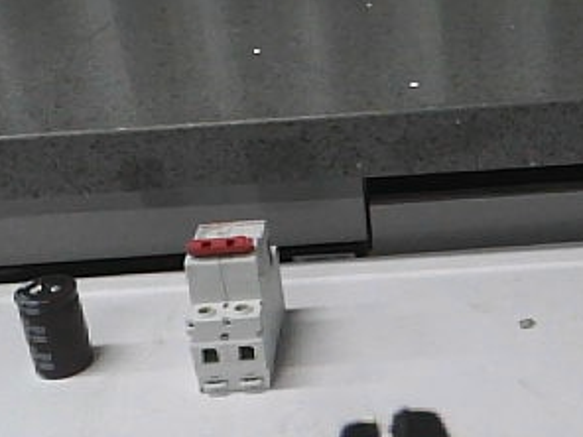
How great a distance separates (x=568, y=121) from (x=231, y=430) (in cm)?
25.6

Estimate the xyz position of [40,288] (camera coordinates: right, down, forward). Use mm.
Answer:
(-122, 34, 488)

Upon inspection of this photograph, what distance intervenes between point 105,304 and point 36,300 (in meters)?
0.096

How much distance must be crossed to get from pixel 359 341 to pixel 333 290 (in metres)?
0.058

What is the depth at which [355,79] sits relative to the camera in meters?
0.613

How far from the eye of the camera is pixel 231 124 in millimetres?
559

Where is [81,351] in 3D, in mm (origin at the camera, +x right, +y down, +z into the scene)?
(-106, 68, 508)

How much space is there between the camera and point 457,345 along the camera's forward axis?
491mm

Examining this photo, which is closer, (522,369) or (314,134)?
(522,369)

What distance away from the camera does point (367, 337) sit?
508 millimetres

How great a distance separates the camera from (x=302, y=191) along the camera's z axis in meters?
0.577

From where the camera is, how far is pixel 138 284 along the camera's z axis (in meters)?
0.594

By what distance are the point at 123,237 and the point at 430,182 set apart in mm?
189

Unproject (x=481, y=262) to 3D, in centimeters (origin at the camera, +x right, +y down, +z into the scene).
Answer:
(11.3, 2.6, 56.9)

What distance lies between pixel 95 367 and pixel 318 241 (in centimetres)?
15.4

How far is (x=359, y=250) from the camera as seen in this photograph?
0.597 metres

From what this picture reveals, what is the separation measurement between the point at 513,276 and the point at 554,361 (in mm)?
91

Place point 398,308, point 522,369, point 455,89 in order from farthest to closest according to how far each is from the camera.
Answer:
point 455,89 > point 398,308 > point 522,369

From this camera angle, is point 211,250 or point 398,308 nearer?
point 211,250

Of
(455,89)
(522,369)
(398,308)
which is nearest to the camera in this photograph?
(522,369)

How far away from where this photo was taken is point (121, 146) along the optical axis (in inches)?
22.40

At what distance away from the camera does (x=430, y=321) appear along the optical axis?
514 millimetres
